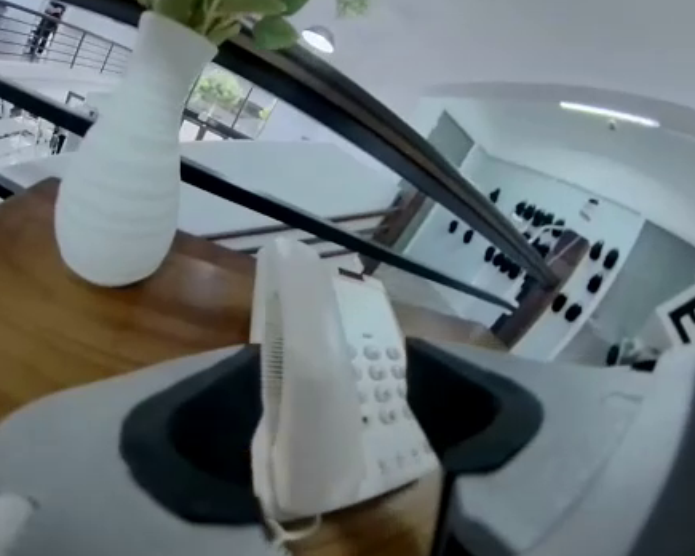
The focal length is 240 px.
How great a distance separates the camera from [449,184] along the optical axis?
0.63 meters

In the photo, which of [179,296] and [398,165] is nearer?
[179,296]

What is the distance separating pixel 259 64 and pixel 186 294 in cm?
43.9

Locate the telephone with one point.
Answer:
(333,379)

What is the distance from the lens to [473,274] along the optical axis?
481.3cm

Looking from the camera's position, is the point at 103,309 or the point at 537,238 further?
the point at 537,238

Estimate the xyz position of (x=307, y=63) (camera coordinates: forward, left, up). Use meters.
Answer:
(0.352, 0.071, 0.419)

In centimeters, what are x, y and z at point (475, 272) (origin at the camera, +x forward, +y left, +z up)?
(479.7, -264.2, 4.6)

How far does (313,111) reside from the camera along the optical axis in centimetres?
41.9

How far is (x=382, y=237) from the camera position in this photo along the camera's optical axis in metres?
3.47

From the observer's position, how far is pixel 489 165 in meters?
4.83

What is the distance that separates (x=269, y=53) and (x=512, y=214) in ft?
17.67

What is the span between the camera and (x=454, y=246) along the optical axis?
518.9 centimetres

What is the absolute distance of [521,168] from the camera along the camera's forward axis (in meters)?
4.27

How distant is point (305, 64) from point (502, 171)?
19.160 ft

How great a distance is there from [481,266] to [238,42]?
5.32 meters

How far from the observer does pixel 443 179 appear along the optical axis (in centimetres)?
61.5

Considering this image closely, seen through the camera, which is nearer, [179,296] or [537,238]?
[179,296]
